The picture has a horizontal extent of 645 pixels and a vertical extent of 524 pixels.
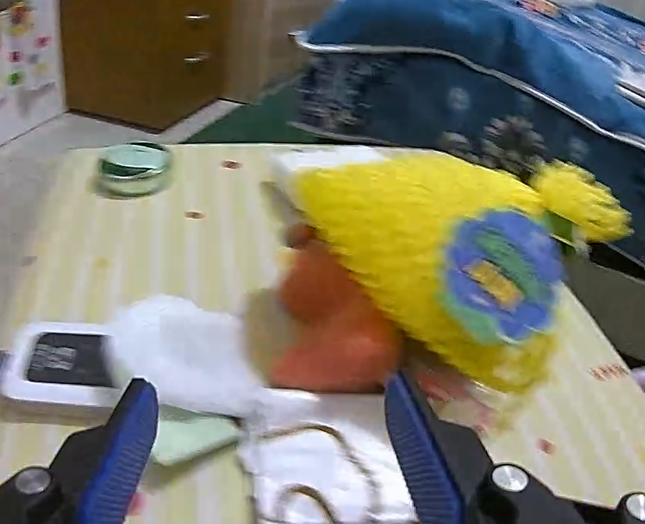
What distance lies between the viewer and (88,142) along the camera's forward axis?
134.9cm

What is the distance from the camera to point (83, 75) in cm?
139.8

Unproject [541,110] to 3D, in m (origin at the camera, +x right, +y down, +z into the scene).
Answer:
(0.301, -0.204, 0.583)

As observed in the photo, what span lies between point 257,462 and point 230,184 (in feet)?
0.922

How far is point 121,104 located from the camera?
1420 millimetres

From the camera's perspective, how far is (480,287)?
207 mm

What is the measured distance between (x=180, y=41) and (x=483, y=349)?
4.718 ft

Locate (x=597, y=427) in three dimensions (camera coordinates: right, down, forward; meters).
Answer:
(0.190, 0.109, 0.273)

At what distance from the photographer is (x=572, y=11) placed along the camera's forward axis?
1705 mm

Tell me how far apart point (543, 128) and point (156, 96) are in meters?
1.166

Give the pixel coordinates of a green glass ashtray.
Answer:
(136,166)

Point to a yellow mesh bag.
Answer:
[436,252]

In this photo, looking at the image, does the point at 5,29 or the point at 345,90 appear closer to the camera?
the point at 345,90

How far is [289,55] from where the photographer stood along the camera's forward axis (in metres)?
1.824

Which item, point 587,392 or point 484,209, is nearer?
point 484,209

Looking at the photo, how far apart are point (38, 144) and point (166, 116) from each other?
1.416 ft

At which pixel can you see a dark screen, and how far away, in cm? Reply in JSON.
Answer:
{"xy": [61, 368], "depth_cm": 22.4}

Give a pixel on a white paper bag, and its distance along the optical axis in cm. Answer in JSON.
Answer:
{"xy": [326, 478], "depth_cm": 20.9}

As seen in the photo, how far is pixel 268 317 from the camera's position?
0.306 metres

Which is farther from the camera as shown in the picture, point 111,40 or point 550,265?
point 111,40

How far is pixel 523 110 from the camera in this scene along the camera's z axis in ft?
1.963
